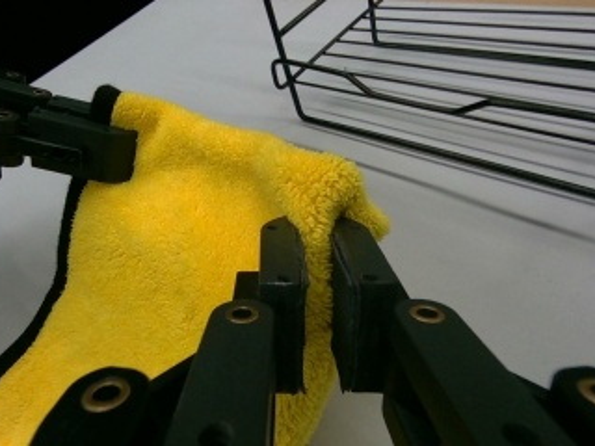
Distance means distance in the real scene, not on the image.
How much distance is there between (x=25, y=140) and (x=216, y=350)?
13.9 cm

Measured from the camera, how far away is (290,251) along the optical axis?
0.287 ft

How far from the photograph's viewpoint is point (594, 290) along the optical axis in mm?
173

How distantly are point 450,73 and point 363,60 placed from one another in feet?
0.241

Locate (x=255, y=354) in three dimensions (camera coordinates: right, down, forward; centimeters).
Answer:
(-0.6, 1.9, 5.9)

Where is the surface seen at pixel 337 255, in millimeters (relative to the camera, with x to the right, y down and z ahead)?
(9, 7, 90)

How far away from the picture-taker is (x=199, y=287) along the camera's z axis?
130 mm

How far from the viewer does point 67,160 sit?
15.7cm

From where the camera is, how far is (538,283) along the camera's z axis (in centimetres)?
18.0

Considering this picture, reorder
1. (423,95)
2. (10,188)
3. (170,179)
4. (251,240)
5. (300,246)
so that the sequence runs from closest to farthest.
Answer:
(300,246) < (251,240) < (170,179) < (423,95) < (10,188)

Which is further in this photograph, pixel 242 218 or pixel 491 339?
pixel 491 339

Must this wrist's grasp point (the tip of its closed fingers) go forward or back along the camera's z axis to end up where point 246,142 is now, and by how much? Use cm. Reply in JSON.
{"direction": "forward", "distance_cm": 2.6}

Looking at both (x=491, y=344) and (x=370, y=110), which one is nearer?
(x=491, y=344)

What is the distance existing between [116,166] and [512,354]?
0.176m

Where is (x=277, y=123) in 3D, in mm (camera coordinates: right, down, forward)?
(-15, -75, 305)

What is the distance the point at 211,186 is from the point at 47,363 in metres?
0.082

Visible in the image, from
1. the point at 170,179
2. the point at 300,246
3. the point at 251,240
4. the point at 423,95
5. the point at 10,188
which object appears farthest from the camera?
the point at 10,188

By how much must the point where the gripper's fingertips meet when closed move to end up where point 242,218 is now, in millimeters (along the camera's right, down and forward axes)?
(-21, -8, 20)

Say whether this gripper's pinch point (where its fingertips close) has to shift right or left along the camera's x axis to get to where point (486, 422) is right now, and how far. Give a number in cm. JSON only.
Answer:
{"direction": "right", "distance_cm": 2.0}

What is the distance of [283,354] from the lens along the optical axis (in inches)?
3.06

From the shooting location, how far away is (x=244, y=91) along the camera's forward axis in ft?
1.142

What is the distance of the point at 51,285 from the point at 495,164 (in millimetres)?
278

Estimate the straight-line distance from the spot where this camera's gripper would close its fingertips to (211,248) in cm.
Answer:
3.9

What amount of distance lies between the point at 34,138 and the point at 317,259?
12.8cm

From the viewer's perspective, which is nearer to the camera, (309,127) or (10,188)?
(309,127)

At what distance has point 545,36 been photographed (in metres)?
0.294

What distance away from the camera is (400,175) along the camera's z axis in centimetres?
24.1
